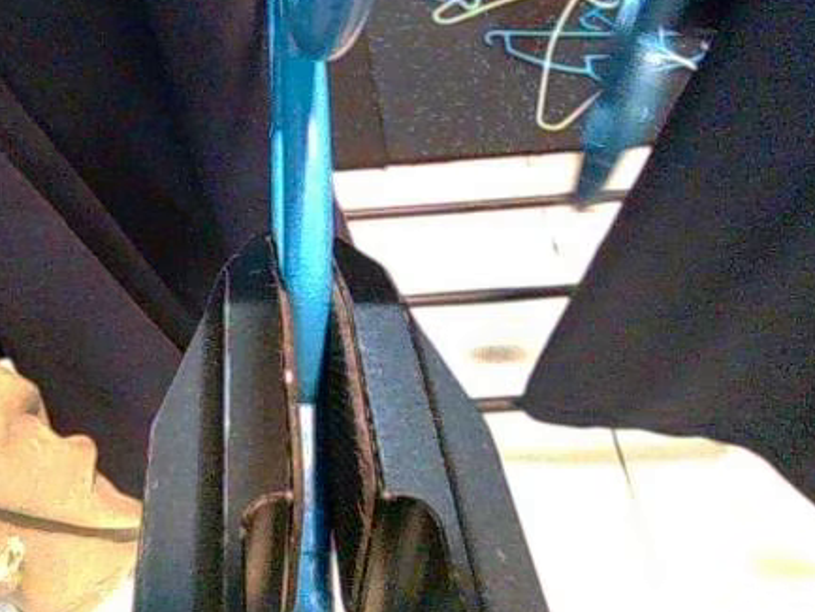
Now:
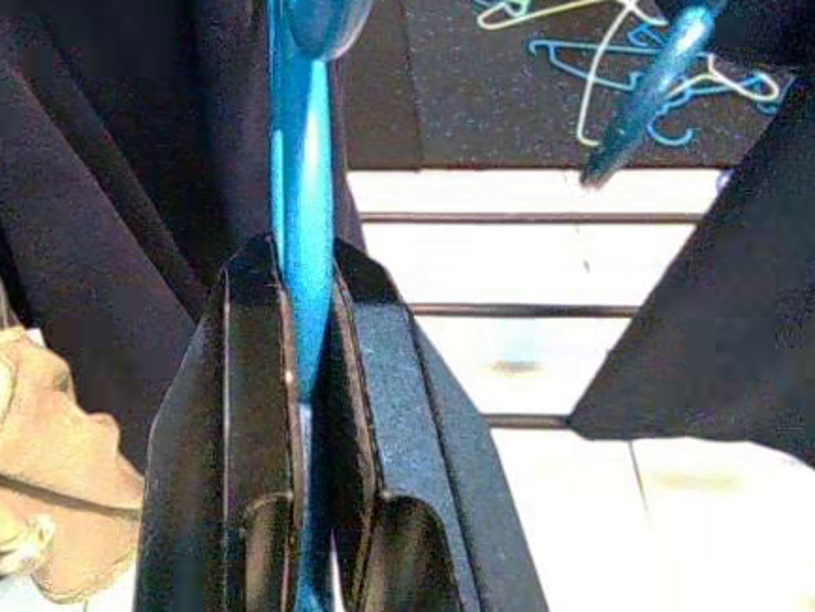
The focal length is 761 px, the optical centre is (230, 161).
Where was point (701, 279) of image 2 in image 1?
[644, 247]
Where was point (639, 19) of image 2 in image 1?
[589, 4]
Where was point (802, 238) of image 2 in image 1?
[731, 199]
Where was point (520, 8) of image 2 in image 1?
[474, 1]
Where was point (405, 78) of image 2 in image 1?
[366, 77]
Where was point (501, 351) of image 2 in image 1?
[472, 339]
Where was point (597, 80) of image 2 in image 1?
[553, 65]
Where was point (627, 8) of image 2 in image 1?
out of view
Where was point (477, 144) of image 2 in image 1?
[440, 136]
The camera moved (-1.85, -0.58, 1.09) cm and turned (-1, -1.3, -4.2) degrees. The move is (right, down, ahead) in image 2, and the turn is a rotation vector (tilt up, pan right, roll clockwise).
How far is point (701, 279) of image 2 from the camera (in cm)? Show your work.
Match in image 1: (644, 247)
Lens distortion: small
With the camera's turn undone = (644, 247) rotated by (1, 1.3, 4.2) degrees = (659, 266)
Parallax in x = 659 − 701 = -42 px
Pixels from centre = 659 − 230 = 429 px
Depth = (focal length × move right − pixels from centre × move ahead) / parallax = (761 × (-1.85) − 429 × 1.09) / (-42) = (-1407.85 − 467.61) / (-42) = -1875.46 / (-42) = 44.7 cm
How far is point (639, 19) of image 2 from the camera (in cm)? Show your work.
Match in image 1: (589, 4)
Lens distortion: small
With the camera's turn undone = (589, 4) rotated by (1, 1.3, 4.2) degrees = (623, 16)
Parallax in x = 623 − 639 = -16 px
Pixels from centre = 623 − 230 = 393 px
Depth = (focal length × move right − pixels from centre × move ahead) / parallax = (761 × (-1.85) − 393 × 1.09) / (-16) = (-1407.85 − 428.37) / (-16) = -1836.22 / (-16) = 114.8 cm
